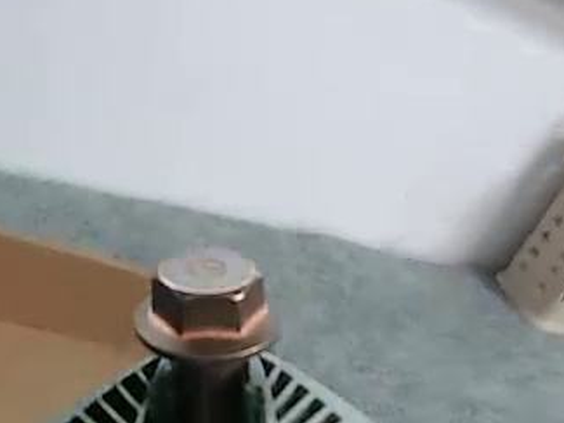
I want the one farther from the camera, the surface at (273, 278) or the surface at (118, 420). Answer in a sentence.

It's the surface at (273, 278).

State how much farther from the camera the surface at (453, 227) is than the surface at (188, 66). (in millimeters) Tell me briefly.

Estimated 161mm.

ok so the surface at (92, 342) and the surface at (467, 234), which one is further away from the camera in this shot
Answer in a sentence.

That would be the surface at (467, 234).

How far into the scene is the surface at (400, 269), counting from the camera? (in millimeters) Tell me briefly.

652mm or so.

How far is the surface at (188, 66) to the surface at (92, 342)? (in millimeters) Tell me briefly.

Best guess: 196mm.

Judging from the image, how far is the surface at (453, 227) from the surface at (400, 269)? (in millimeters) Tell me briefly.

Roughly 56mm in a straight line.

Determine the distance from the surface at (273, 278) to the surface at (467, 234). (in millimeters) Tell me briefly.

203mm or so.

